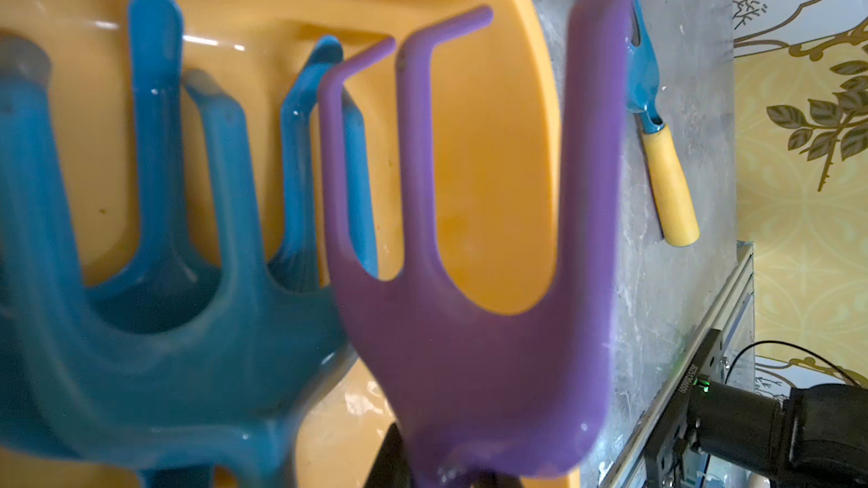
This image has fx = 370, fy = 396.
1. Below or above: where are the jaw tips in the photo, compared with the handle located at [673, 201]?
below
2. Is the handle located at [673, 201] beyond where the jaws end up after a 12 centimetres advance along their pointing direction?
yes
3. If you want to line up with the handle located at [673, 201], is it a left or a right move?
right
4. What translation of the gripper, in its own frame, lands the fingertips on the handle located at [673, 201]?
18.7 centimetres to the right, 2.0 centimetres down, 20.8 centimetres forward
